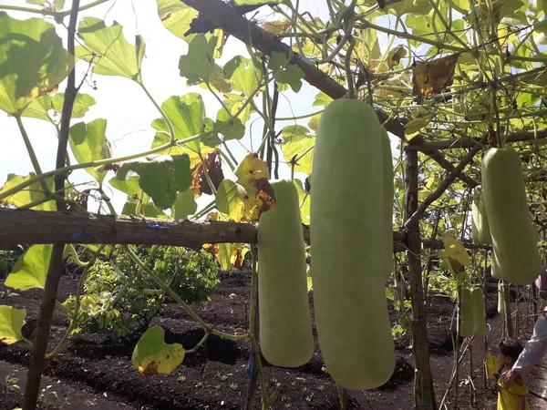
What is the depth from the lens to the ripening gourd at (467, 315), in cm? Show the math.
Edges: (465, 288), (466, 337)
Actual size parallel to the image plane ~ 32.1 cm
Size in the image = sqrt((466 - 465)**2 + (337 - 288)**2) = 49 px
Focal length ~ 430 px
Depth = focal length * actual size / size in the image = 430 * 32.1 / 49 = 281.7 cm
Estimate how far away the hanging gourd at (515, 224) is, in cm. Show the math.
Edges: (499, 148), (519, 284)
Actual size parallel to the image plane ~ 38.1 cm
Size in the image = sqrt((519 - 499)**2 + (284 - 148)**2) = 137 px
Depth = focal length * actual size / size in the image = 430 * 38.1 / 137 = 119.6 cm
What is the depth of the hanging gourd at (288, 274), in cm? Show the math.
Edges: (273, 181), (289, 368)
Actual size parallel to the image plane ~ 36.3 cm
Size in the image = sqrt((289 - 273)**2 + (368 - 181)**2) = 188 px
Depth = focal length * actual size / size in the image = 430 * 36.3 / 188 = 83.0 cm
